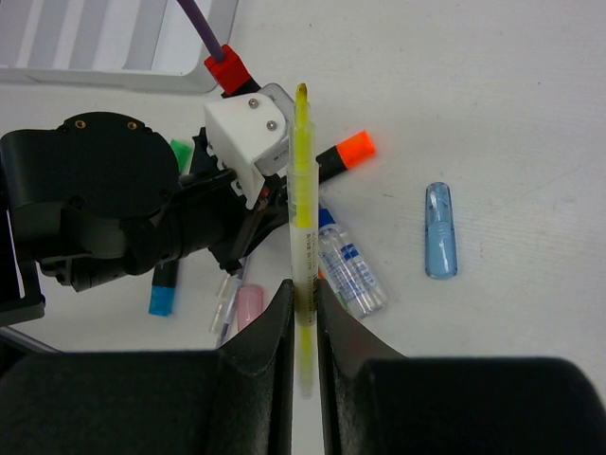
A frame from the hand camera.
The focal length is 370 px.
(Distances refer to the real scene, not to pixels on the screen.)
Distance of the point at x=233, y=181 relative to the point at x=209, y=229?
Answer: 1.6 inches
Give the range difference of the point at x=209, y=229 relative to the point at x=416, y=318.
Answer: -2.9 inches
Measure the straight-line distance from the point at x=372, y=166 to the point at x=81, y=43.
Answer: 16.7 inches
